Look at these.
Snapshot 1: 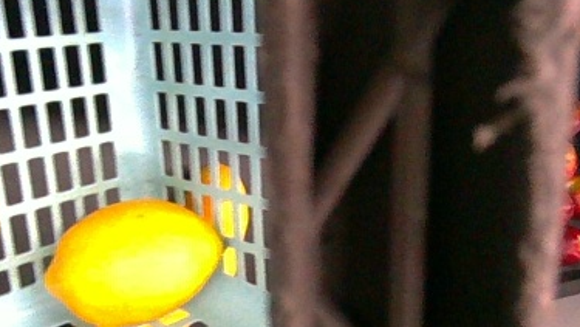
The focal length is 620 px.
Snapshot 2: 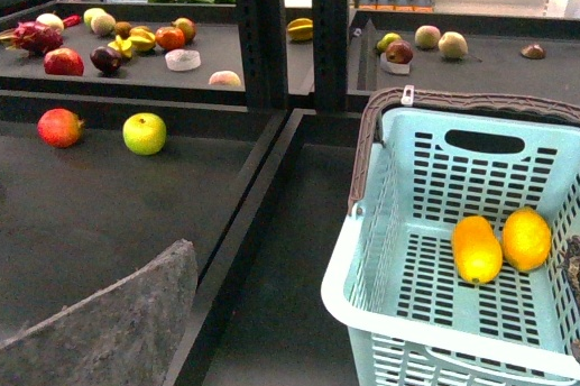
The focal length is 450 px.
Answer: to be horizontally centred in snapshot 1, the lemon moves right.
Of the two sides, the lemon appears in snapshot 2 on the right.
